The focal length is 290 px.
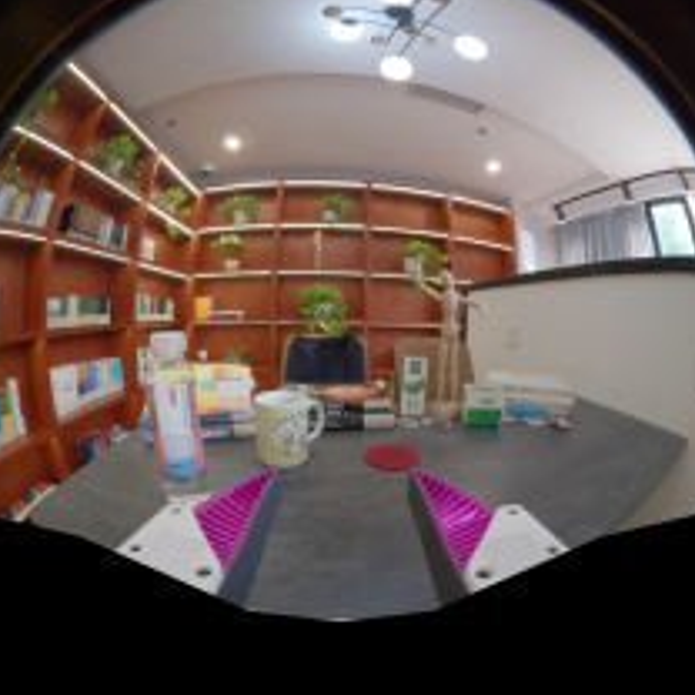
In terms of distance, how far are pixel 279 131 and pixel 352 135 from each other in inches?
22.54

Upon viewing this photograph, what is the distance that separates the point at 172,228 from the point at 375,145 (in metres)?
1.805

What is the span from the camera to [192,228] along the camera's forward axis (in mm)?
2288

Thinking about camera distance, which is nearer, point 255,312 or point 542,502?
point 542,502

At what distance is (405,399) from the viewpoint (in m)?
0.614

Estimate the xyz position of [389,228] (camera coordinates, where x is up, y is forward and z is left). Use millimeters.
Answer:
(1065, 2454, -376)

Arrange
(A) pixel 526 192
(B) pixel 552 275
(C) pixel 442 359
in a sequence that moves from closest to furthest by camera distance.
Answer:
1. (C) pixel 442 359
2. (B) pixel 552 275
3. (A) pixel 526 192

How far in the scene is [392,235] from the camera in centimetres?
262.9

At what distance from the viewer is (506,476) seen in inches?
13.26

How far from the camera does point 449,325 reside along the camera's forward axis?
0.602 m

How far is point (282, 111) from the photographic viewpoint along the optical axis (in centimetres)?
149.8

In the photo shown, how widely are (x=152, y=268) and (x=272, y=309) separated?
1.103m

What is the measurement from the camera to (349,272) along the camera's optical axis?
2467 mm

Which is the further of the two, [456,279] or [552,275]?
[456,279]

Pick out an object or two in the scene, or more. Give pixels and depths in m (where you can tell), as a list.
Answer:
- branching ceiling lamp (395, 25)
- white partition wall (603, 335)
- clear plastic cup (178, 429)
- small red disc (392, 459): 0.413 m
- white mug (289, 426): 0.375 m
- grey table (335, 536): 0.238 m

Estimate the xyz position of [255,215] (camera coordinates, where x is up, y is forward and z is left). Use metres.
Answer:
(1.215, 2.389, 0.834)

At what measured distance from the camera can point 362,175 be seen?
248.6 centimetres

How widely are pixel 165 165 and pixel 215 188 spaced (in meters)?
0.682
